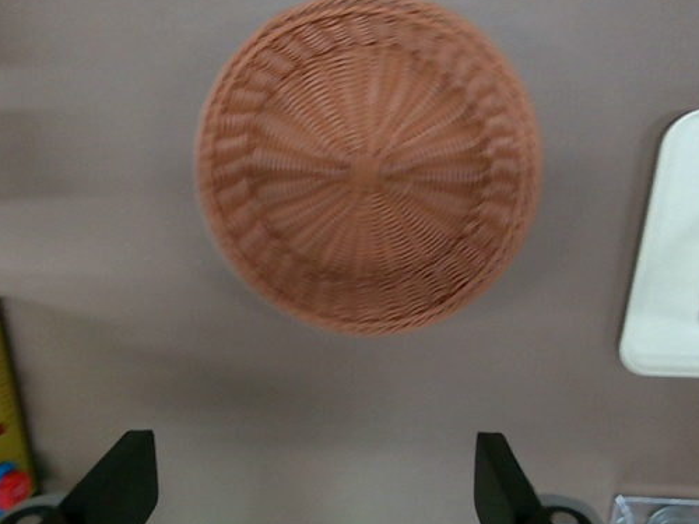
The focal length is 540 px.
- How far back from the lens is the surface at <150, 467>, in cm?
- about 14.6 cm
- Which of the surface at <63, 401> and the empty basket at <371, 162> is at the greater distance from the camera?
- the surface at <63, 401>
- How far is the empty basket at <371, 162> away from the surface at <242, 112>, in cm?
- about 12.3 cm
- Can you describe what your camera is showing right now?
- I see a round woven basket with nothing in it, part of a white rounded-corner item at the right, a bit of a yellow object with red and blue parts at the left, a clear item in the lower right corner, and my two dark gripper fingers at the bottom.
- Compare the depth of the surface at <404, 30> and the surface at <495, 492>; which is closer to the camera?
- the surface at <495, 492>
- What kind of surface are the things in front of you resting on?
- They are on a plain, smooth grey surface.
